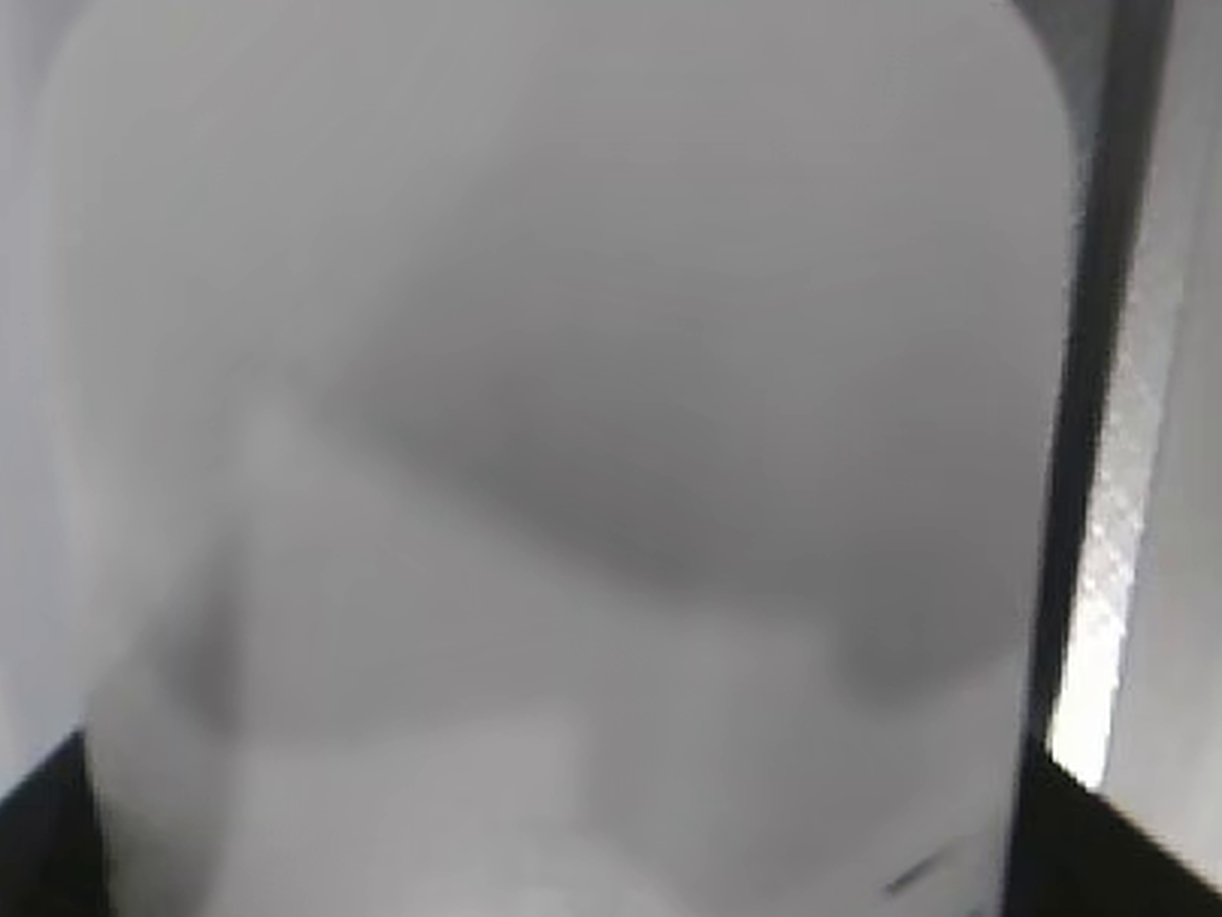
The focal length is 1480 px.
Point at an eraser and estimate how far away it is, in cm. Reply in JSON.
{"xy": [555, 425], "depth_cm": 9.1}
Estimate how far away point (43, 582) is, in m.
0.133
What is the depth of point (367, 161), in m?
0.087
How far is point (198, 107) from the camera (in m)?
0.087
